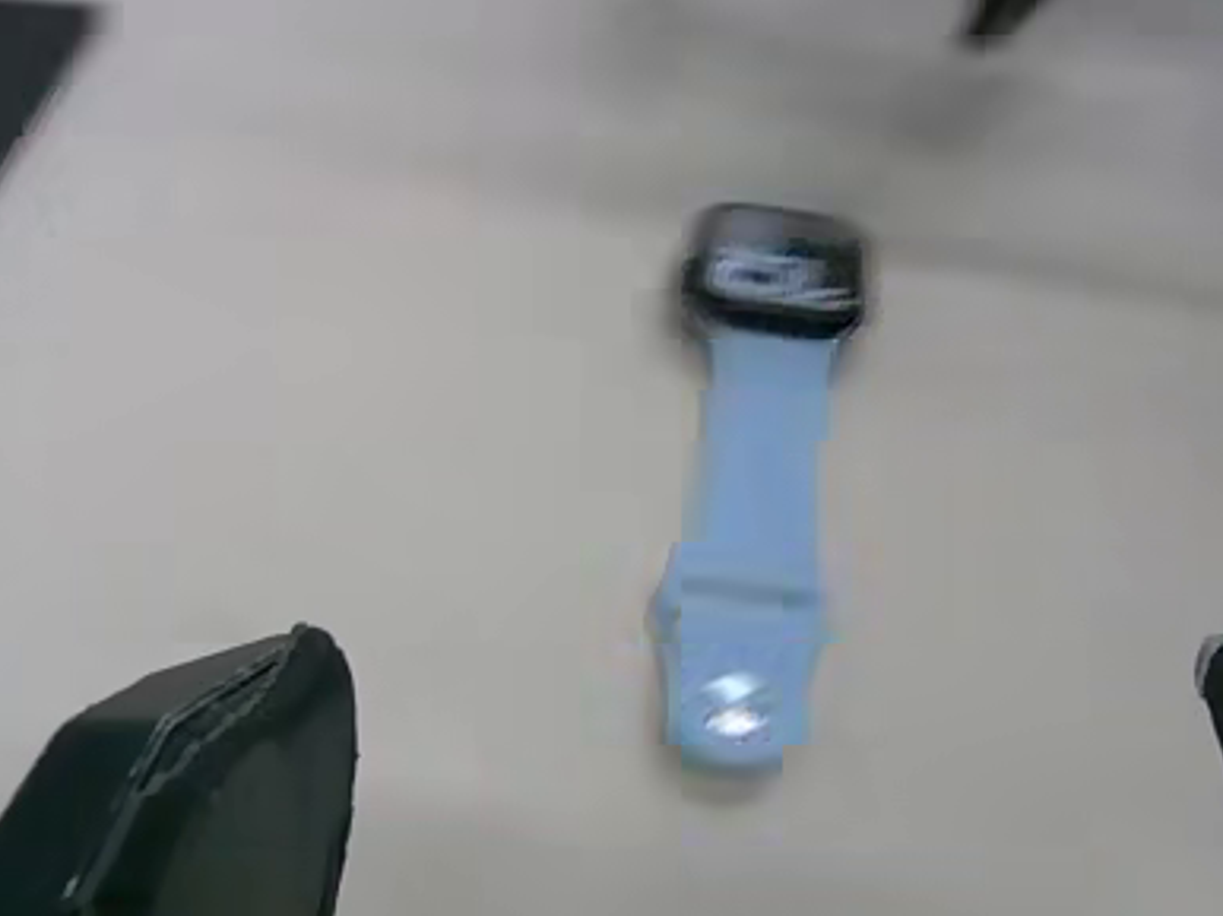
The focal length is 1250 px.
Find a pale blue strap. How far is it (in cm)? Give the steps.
Pixel: (739, 625)
Opposite edges: (677, 547), (817, 552)
Size in the image = √((817 − 677)² + (552 − 547)²) = 140 px
True size ≈ 2.3 cm
Depth = focal length × true size / size in the image = 1250 × 2.3 / 140 = 20.5 cm
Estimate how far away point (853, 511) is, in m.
0.214
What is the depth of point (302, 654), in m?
0.091
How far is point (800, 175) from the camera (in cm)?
26.8
